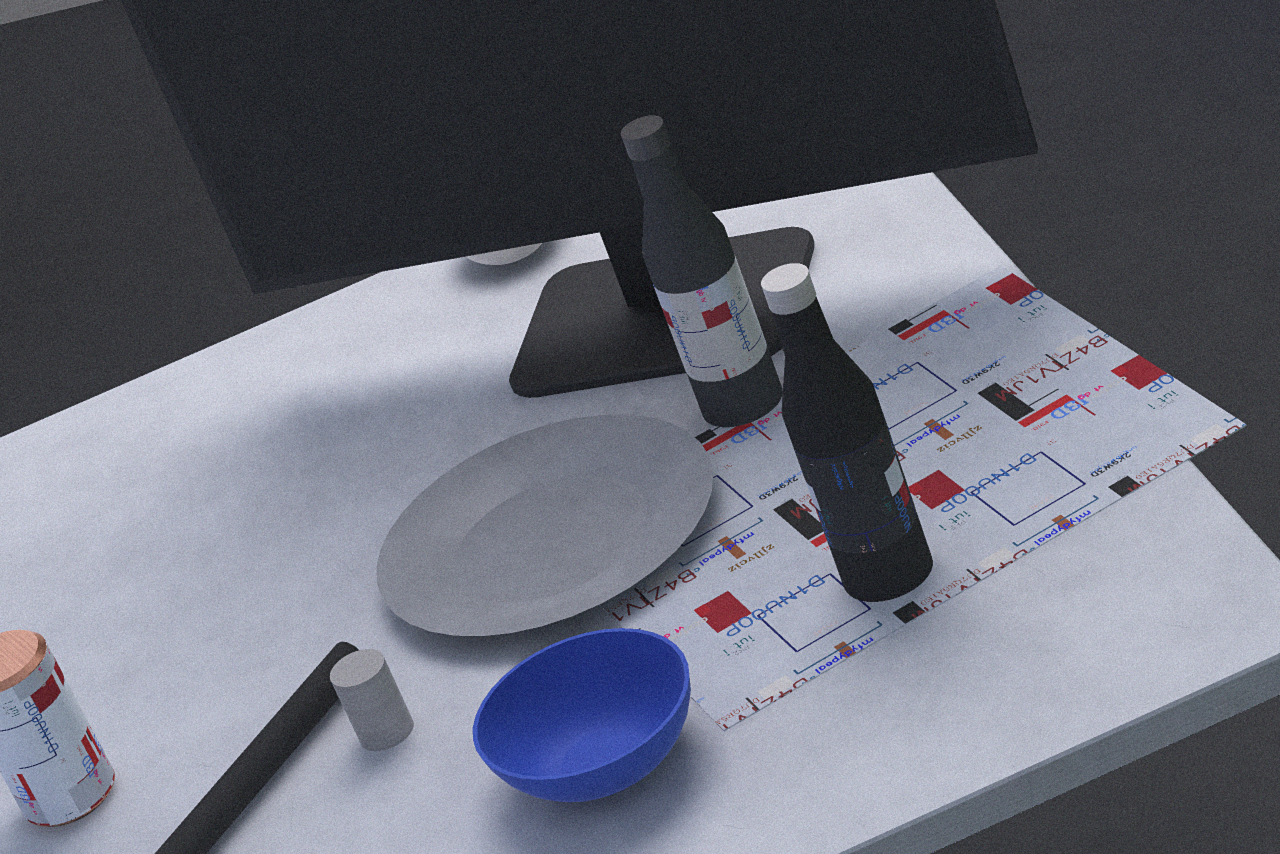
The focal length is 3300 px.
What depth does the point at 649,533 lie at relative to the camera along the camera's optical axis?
7.337 feet

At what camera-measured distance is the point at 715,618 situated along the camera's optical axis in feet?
7.04

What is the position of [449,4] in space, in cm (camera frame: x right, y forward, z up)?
(-13.6, 235.4, 30.1)

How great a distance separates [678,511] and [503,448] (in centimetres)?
18.5

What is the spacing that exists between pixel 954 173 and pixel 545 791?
214.9cm

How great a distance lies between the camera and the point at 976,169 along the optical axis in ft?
13.19

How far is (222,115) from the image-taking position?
96.32 inches

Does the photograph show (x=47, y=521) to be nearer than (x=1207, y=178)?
Yes

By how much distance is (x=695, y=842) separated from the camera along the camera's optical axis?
1.97 m

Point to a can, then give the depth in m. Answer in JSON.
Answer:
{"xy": [46, 737], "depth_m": 2.150}

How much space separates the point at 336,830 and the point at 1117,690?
1.649 ft

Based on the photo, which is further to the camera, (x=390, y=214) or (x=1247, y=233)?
(x=1247, y=233)

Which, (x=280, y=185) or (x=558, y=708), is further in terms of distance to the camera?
(x=280, y=185)

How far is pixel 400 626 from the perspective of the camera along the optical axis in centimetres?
225.5

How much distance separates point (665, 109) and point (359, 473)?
0.35 meters

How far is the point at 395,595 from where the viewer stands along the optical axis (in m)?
2.25

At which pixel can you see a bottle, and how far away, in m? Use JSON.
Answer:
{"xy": [845, 449], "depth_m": 2.038}

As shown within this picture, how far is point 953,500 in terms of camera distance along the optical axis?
216.8 centimetres

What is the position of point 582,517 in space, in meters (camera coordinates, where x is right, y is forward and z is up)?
(-0.040, 2.285, -0.063)
